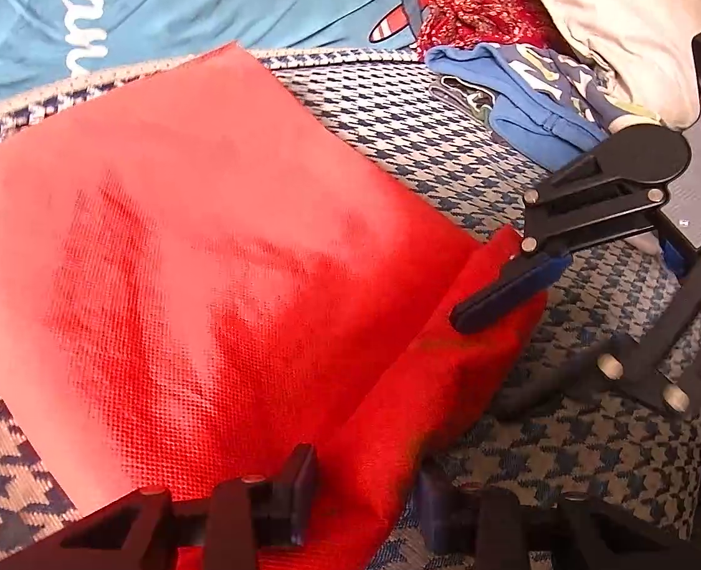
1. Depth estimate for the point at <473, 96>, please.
approximately 471mm
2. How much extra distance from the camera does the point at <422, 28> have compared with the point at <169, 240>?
approximately 438mm
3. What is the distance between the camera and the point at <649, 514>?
approximately 178mm
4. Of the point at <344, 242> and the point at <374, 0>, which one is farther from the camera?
the point at <374, 0>
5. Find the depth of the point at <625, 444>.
approximately 205mm
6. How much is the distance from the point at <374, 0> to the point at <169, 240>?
approximately 513mm
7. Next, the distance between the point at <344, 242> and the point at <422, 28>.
approximately 552mm
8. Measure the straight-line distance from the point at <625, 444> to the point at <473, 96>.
approximately 395mm
